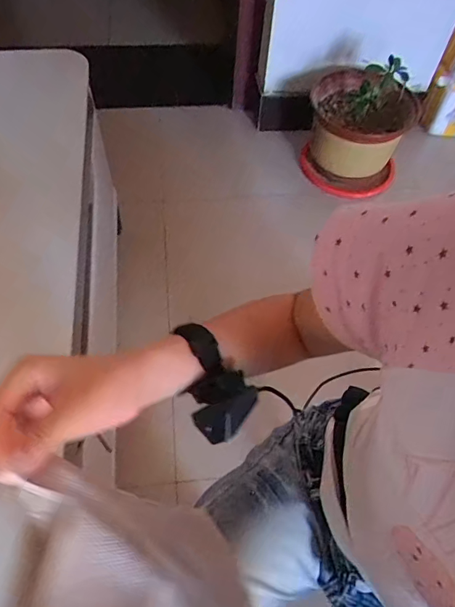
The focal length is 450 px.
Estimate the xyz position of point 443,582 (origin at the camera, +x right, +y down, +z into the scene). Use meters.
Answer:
(0.124, 0.160, 0.257)

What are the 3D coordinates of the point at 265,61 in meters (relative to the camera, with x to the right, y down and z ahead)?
(0.112, -0.717, 1.325)

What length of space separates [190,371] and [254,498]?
22.3 centimetres

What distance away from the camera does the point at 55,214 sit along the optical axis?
1.182 m

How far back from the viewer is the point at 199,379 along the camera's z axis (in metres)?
0.366

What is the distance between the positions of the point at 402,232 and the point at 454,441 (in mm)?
114

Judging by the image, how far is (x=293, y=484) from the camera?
1.703 feet

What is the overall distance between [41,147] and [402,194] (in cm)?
109.8

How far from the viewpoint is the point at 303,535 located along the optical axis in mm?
495

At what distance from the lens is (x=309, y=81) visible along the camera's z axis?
4.454 feet

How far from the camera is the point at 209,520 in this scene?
0.454 meters

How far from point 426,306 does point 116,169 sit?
1288 mm

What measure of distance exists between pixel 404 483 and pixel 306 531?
0.283 meters

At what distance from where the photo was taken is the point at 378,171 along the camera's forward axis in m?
1.306

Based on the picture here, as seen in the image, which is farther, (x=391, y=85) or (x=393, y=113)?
(x=393, y=113)

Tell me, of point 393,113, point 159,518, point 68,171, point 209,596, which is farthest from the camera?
point 393,113

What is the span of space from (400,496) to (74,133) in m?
0.936

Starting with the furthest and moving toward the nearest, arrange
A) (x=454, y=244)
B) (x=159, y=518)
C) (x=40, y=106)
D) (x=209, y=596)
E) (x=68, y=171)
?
(x=68, y=171) > (x=40, y=106) > (x=159, y=518) > (x=209, y=596) > (x=454, y=244)

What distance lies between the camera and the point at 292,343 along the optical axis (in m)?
0.450

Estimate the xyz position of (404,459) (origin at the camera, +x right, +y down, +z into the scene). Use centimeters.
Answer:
(10.1, 8.9, 25.5)

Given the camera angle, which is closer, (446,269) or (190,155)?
(446,269)

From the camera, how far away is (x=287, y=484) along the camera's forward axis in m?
0.519

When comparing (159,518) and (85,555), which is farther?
(159,518)
